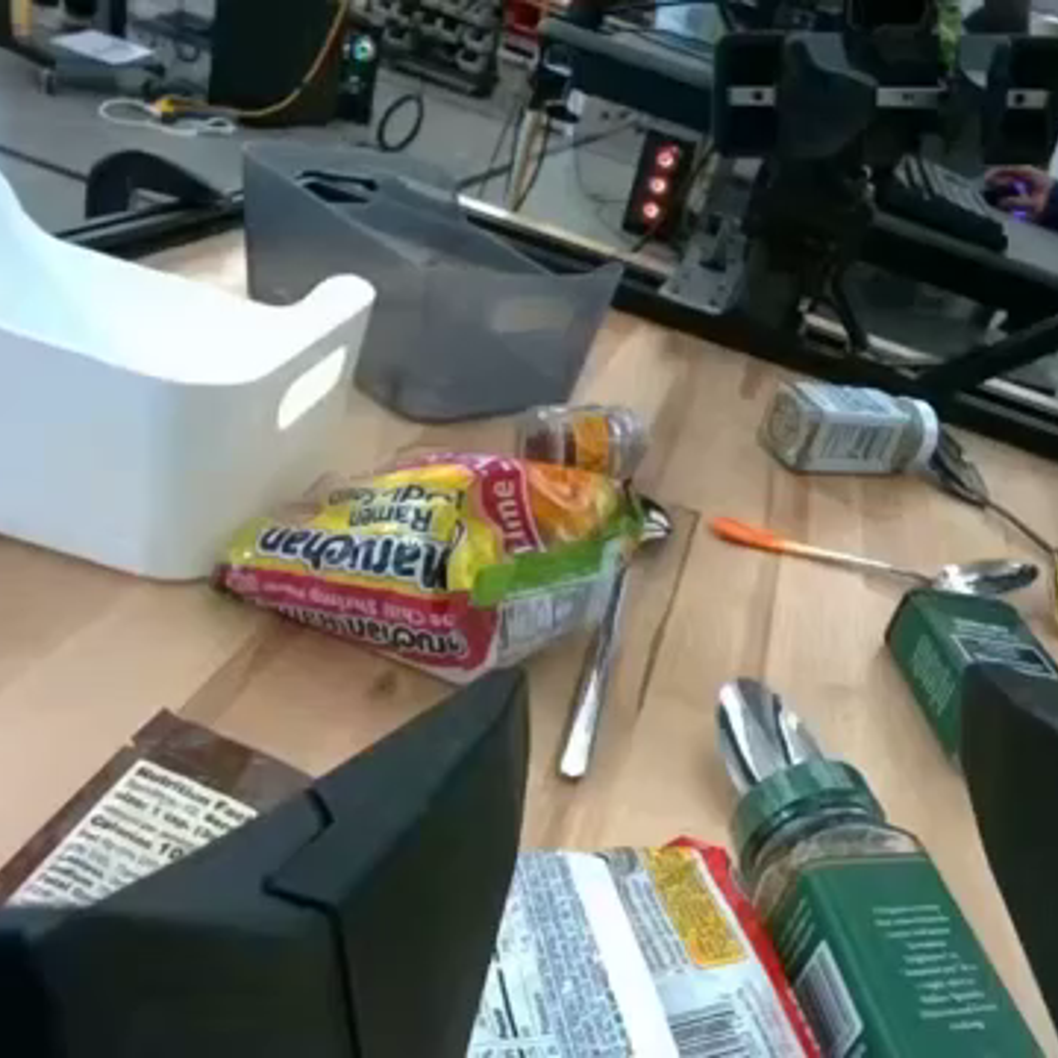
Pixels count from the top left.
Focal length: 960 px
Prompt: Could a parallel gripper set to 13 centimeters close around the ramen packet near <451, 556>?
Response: Yes.

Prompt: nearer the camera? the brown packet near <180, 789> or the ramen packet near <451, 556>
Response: The brown packet.

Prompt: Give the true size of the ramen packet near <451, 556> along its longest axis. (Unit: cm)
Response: 11 centimeters.

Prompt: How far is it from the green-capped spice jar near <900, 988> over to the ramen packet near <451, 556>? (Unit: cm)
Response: 18 centimeters.

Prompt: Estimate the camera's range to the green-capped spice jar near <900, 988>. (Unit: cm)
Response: 22 centimeters.

